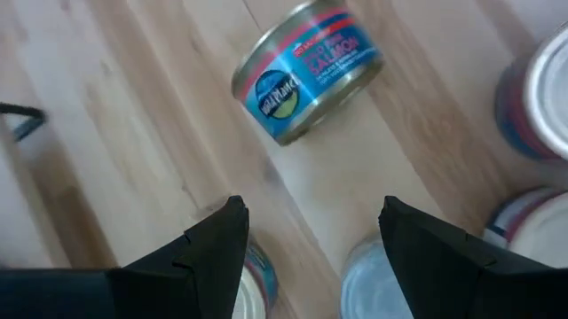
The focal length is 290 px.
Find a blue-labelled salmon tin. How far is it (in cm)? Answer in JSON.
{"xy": [306, 71], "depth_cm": 13.6}
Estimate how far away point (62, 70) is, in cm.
27.2
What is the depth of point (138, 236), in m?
0.26
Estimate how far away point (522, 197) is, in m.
0.17
